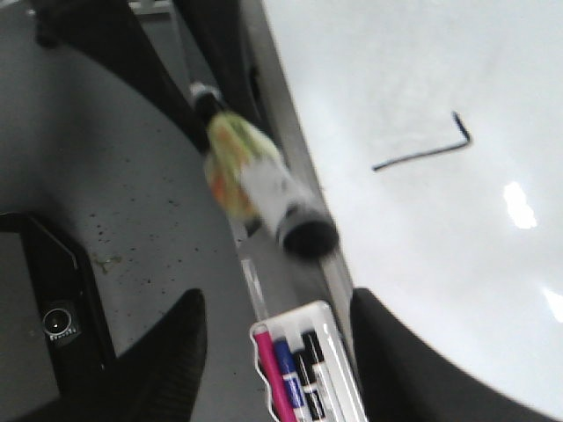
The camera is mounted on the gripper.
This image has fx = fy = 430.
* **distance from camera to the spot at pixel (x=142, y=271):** 1.040 meters
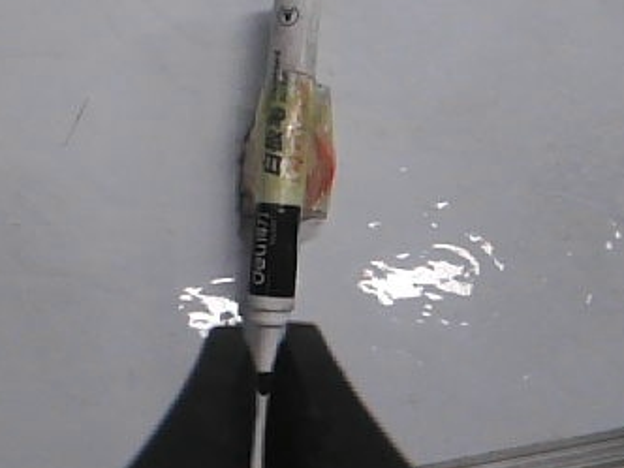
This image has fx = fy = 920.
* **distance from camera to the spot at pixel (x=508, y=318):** 0.323 meters
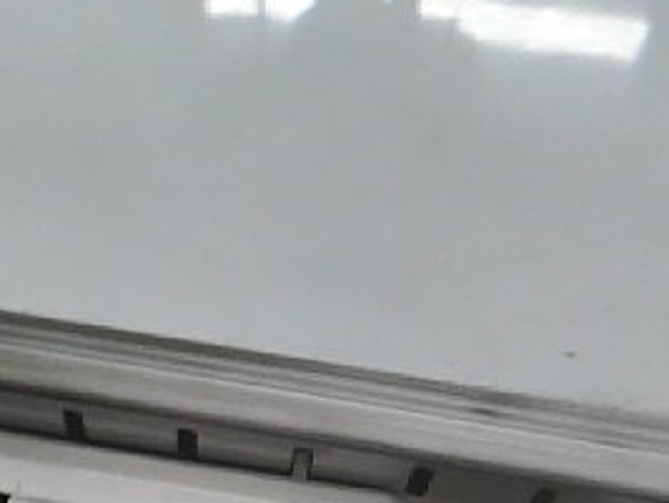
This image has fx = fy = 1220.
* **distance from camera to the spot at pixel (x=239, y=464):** 0.421 meters
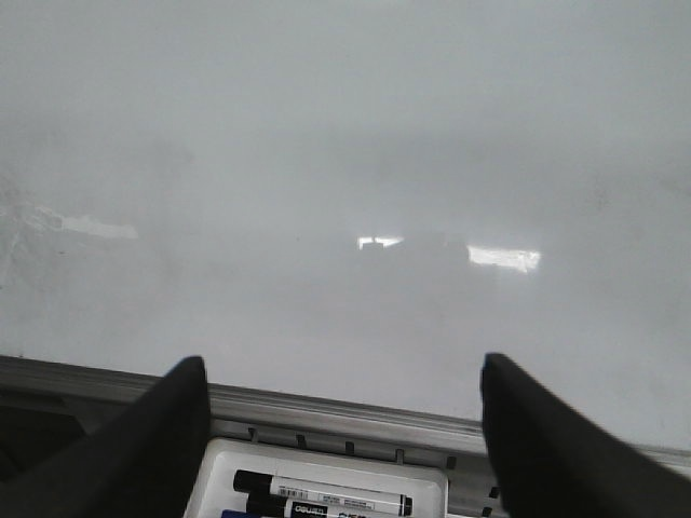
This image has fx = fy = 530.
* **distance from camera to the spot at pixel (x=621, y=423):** 0.283 meters
